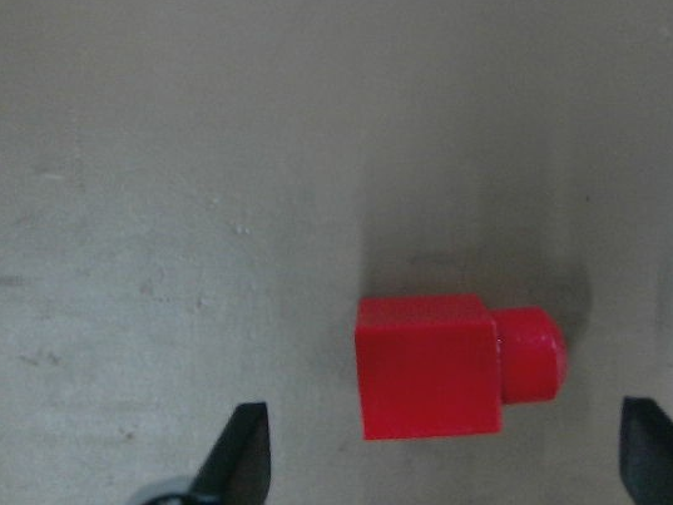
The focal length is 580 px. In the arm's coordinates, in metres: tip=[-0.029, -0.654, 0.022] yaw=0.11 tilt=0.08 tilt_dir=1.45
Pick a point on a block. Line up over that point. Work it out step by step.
Block: at (436, 369)
Where the gripper would land: (442, 415)
Offset right in the picture ≈ -0.002 m
Offset up in the picture ≈ 0.016 m
Picture right, in the arm's axes = (cos(yaw), sin(yaw)) = (cos(0.11), sin(0.11)) = (0.994, 0.110)
Picture up, in the arm's axes = (-sin(yaw), cos(yaw)) = (-0.110, 0.994)
Move = offset right × picture right + offset up × picture up = -0.002 × (0.994, 0.110) + 0.016 × (-0.110, 0.994) = (-0.004, 0.016) m
Goal = tip + move = (-0.029, -0.654) + (-0.004, 0.016) = (-0.033, -0.638) m
Distance to move = √((-0.004)² + 0.016²) = 0.016 m
Already lined up (within 0.02 m)? 0.016 < 0.02, so yes
